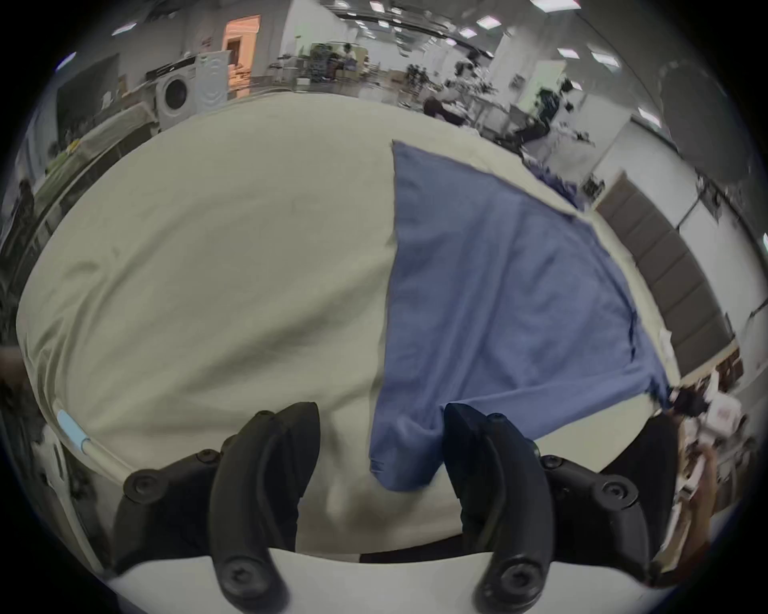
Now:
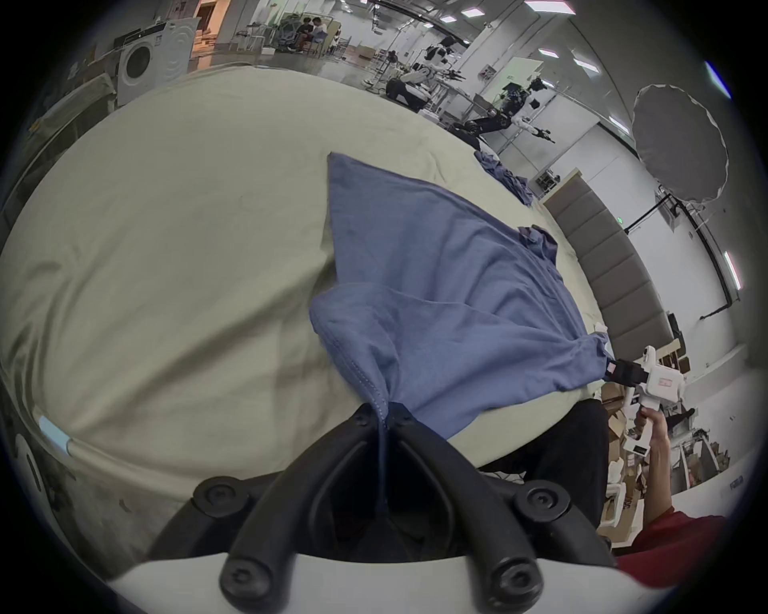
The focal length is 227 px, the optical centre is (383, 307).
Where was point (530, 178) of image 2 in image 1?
[578, 183]
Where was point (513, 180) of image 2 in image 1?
[564, 185]
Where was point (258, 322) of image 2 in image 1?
[316, 322]
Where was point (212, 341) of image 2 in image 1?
[257, 342]
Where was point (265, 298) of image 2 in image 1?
[325, 295]
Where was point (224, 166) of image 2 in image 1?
[276, 169]
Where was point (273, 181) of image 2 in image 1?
[329, 181]
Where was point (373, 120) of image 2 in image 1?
[420, 131]
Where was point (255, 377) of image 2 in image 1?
[308, 388]
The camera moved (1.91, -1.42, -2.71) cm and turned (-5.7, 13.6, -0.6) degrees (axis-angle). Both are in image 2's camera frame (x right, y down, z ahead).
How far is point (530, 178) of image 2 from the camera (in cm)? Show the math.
Match in image 1: (578, 183)
Lens distortion: too large to triangulate
Depth by eye ≈ 222.0 cm
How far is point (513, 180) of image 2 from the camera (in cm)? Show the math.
Match in image 1: (564, 185)
Lens distortion: too large to triangulate
Depth by eye ≈ 73.0 cm
